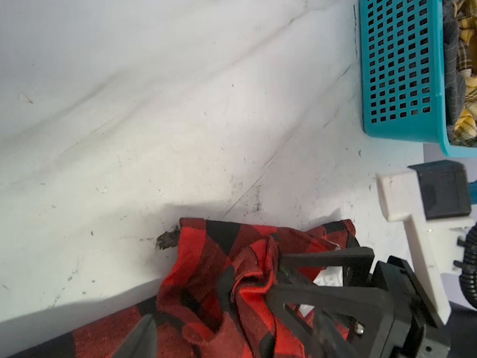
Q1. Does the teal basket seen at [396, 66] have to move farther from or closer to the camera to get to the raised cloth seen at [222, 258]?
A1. Closer

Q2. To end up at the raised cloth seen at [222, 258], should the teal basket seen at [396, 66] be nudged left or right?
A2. Left

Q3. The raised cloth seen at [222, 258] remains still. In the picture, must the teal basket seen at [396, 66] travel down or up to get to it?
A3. Down

